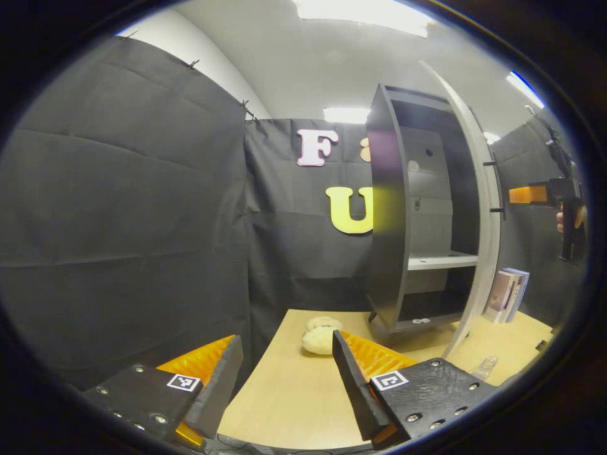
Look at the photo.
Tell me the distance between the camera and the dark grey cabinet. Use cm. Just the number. 67.1
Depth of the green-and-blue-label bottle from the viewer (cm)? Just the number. Not in the image.
